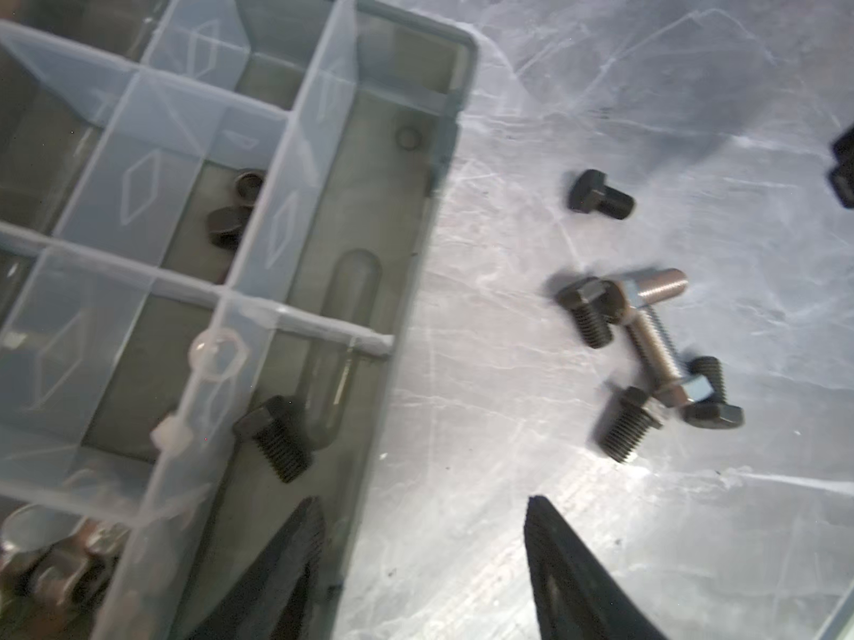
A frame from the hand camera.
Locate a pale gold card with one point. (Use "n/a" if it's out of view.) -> n/a
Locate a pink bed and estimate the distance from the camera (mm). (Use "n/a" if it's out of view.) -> n/a
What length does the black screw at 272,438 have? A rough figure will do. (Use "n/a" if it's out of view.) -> Roughly 36 mm.
